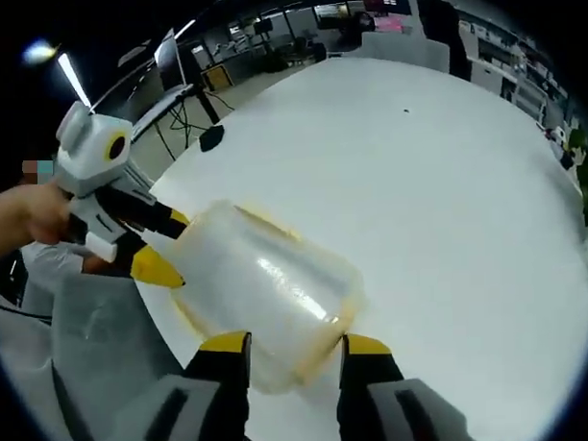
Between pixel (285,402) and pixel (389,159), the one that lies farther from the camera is pixel (389,159).
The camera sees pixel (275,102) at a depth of 0.515 meters.
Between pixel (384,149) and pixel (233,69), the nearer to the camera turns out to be pixel (384,149).
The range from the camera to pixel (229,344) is 0.083 meters.
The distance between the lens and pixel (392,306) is 0.168 meters.
